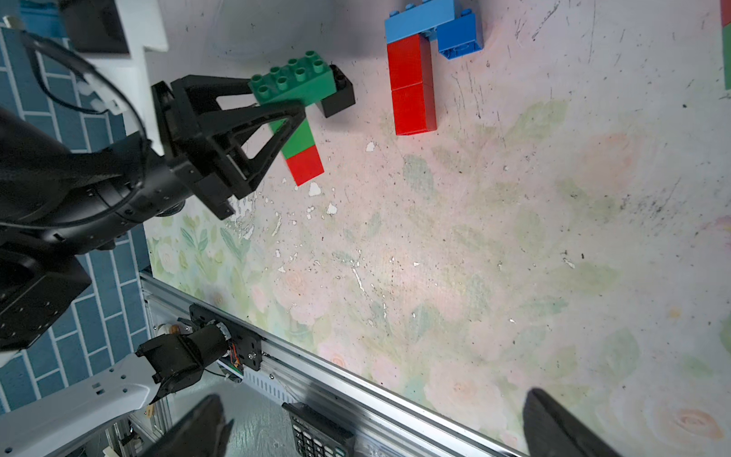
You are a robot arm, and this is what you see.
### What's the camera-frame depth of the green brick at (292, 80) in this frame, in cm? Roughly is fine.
about 24 cm

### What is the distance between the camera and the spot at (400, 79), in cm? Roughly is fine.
about 29 cm

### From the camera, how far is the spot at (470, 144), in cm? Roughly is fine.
about 30 cm

